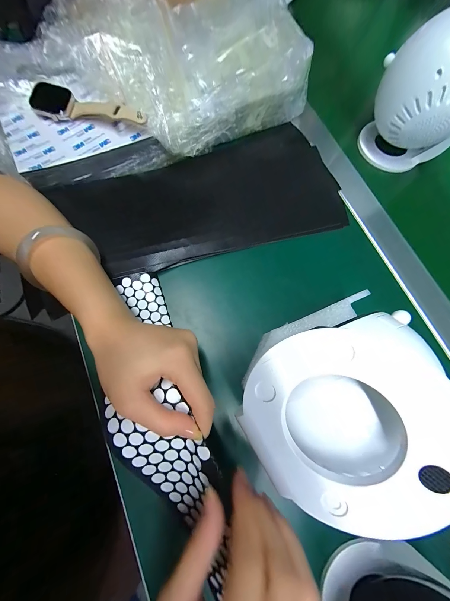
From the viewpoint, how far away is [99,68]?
24.3cm

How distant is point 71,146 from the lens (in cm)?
24.2

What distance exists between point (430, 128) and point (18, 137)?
44.2cm

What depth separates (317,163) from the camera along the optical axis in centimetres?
35.5

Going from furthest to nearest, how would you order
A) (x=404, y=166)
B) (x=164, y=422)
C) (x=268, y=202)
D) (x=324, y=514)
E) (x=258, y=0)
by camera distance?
(x=268, y=202)
(x=404, y=166)
(x=258, y=0)
(x=164, y=422)
(x=324, y=514)

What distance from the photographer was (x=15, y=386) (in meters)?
0.316

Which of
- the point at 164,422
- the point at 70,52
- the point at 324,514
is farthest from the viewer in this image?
the point at 70,52

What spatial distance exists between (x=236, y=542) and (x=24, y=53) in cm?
45.1

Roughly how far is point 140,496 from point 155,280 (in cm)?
20.4

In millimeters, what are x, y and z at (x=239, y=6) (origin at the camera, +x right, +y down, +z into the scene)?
(17, -342, 280)

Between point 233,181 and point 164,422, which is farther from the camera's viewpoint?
point 233,181

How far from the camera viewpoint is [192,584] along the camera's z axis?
9.8cm

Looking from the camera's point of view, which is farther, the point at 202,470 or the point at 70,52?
the point at 70,52

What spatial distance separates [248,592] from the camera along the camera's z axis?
0.285 ft

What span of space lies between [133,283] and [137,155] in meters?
0.156

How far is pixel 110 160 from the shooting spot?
0.256 m

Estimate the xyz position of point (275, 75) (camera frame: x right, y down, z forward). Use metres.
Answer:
(0.055, -0.246, 0.260)

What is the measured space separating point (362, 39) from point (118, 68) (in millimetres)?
1196

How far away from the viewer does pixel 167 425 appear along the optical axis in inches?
5.17

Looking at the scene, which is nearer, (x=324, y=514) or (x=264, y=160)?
(x=324, y=514)

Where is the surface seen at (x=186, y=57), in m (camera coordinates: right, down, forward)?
(-0.044, -0.271, 0.263)

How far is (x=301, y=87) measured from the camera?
0.287 metres

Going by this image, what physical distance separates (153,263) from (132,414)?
155 millimetres
